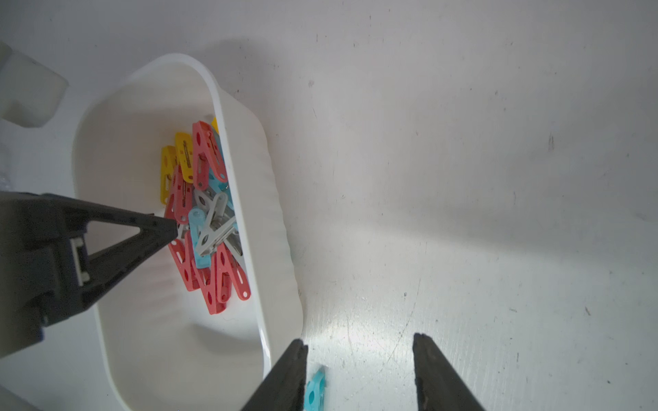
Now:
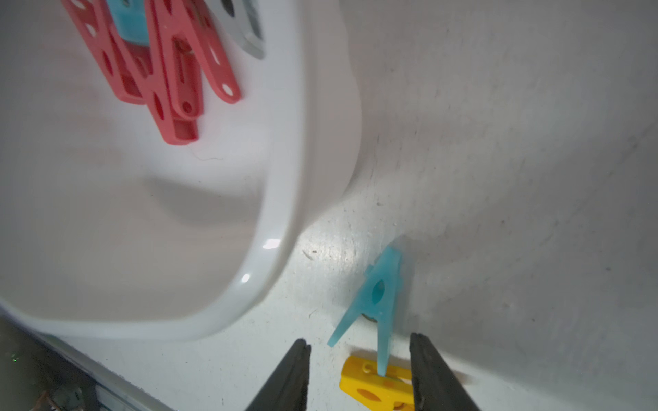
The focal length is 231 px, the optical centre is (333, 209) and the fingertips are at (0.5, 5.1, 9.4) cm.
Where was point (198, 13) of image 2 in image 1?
[236, 265]
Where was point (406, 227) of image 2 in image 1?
[326, 361]
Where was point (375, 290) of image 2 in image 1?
[309, 397]
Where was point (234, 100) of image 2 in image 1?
[246, 298]
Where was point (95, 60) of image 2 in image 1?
[179, 272]
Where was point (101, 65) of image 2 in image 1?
[182, 275]
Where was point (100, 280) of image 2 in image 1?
[166, 395]
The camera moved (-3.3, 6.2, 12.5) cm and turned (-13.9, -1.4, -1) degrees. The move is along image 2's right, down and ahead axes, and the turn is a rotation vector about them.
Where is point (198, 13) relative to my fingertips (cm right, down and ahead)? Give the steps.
Same point in image 1: (236, 265)
Lens distortion: small, but non-square pixels can throw off triangulation
Estimated depth ~ 8.6 cm
Right of the camera ~ -5.0 cm
Down from the camera ~ -6.8 cm
From the fingertips = (right, down, depth) - fingertips = (-5.0, -6.8, 8.6) - (0.5, 5.1, 9.4) = (-5.5, -11.9, -0.8) cm
Between the fingers? no
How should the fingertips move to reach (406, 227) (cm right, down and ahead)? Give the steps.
Same point in image 1: (326, 361)
Lens distortion: small
Corrected for the turn = (326, 361) rotated by (13.9, 1.4, 1) degrees = (330, 290)
Parallax in x = 330 - 406 = -76 px
Pixels from centre = 330 - 333 = -3 px
Depth = (focal length * move right - pixels from centre * move ahead) / parallax = (231 * (-3.3) - (-3) * 12.5) / (-76) = (-762.3 - (-37.5)) / (-76) = -724.8 / (-76) = 9.5 cm
Right of the camera = (x - centre x) * depth / focal length = (406 - 333) * 9.5 / 231 = 3.0 cm
Down from the camera = (y - centre y) * depth / focal length = (227 - 209) * 9.5 / 231 = 0.7 cm
From the fingertips = (right, down, depth) - fingertips = (3.0, 0.7, 9.5) - (0.5, 5.1, 9.4) = (2.5, -4.4, 0.1) cm
Between the fingers? no
